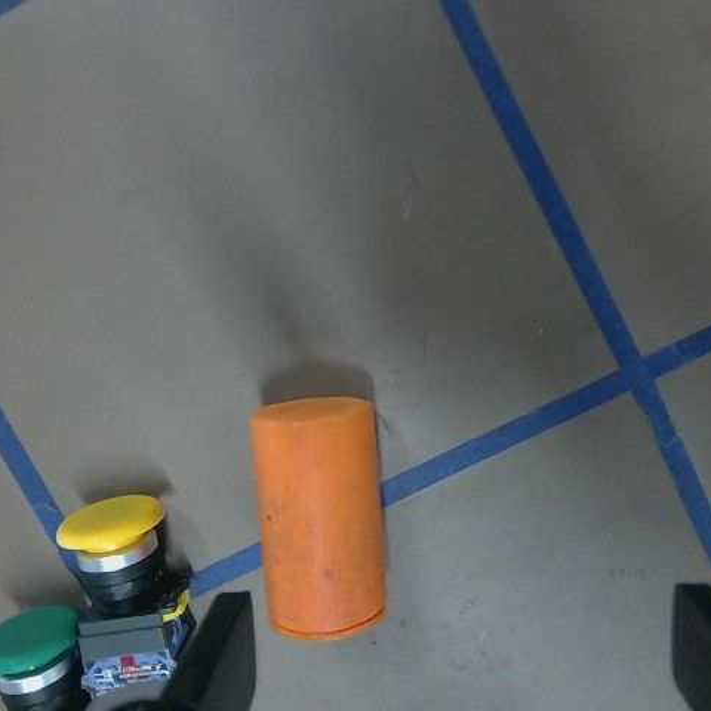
Which side edge of the image, left or right, would the green-capped button at pixel (25,643) reach first if pushed sideways along the shortest route out?

left

Hooking the green-capped button at pixel (25,643) and towing it leftward across the picture would take it which way, away from the centre or toward the centre?

away from the centre

Suppose a half-photo thumbnail must exclude the yellow button at pixel (105,526). Which half, right or left, should it show?

right

